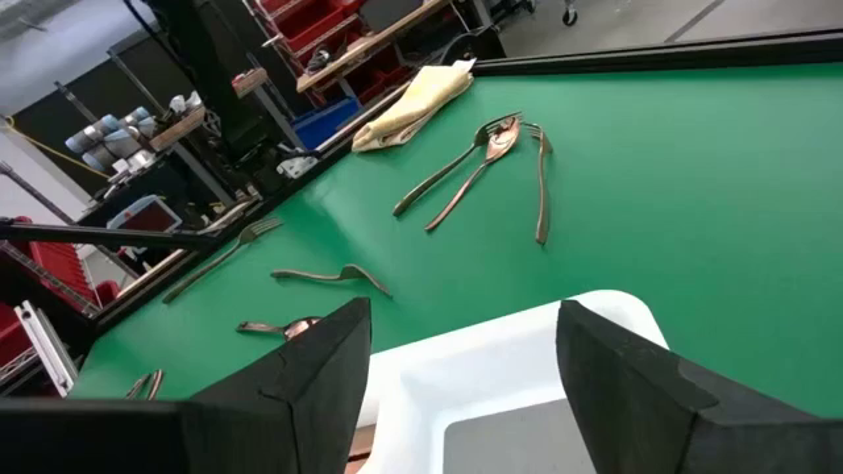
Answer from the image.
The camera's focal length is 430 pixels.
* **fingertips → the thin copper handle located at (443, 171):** 14.6 inches
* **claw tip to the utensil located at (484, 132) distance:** 15.5 inches
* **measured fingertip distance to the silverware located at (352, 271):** 11.9 inches
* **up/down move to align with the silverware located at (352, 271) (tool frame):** down 4.5 inches
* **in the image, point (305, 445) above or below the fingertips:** below
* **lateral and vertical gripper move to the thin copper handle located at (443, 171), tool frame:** right 0.4 inches, down 1.5 inches
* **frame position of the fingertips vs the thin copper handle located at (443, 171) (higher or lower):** lower
